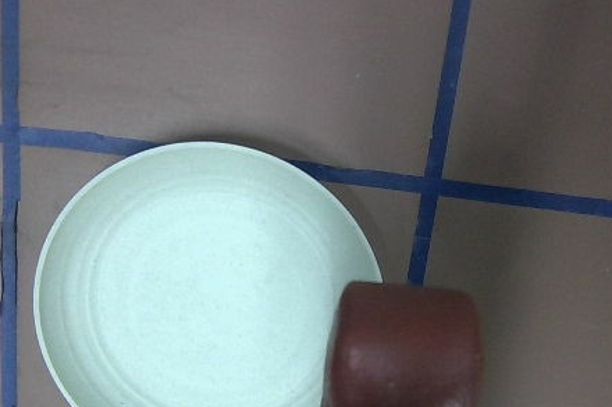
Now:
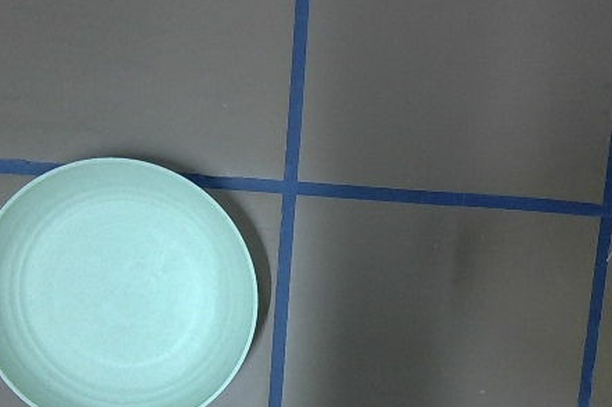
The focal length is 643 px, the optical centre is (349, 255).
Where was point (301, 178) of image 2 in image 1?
[446, 175]
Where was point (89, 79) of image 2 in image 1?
[183, 32]
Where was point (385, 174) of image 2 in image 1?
[555, 175]
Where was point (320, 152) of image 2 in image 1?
[474, 142]
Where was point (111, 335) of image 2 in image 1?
[199, 353]
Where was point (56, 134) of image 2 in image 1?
[138, 101]
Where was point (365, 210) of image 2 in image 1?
[523, 220]
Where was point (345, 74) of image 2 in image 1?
[518, 41]
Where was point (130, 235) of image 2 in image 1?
[226, 235]
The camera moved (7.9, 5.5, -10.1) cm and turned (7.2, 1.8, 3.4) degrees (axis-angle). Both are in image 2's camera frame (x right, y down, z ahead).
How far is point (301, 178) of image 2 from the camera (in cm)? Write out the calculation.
In image 1: (446, 175)
Lens distortion: small
Corrected for the turn = (446, 175) rotated by (-7.2, -1.8, -3.4) degrees = (422, 251)
Disparity in x = 422 - 301 = 121 px
Pixels from centre = 422 - 349 = 73 px
Depth = (focal length * move right - pixels from centre * move ahead) / disparity = (643 * 7.9 - 73 * (-10.1)) / 121 = (5079.7 - (-737.3)) / 121 = 5817 / 121 = 48.1 cm
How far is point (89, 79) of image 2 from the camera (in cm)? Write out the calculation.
In image 1: (183, 32)
Lens distortion: small
Corrected for the turn = (183, 32) rotated by (-7.2, -1.8, -3.4) degrees = (157, 128)
Disparity in x = 157 - 89 = 68 px
Pixels from centre = 157 - 349 = -192 px
Depth = (focal length * move right - pixels from centre * move ahead) / disparity = (643 * 7.9 - (-192) * (-10.1)) / 68 = (5079.7 - 1939.2) / 68 = 3140.5 / 68 = 46.2 cm
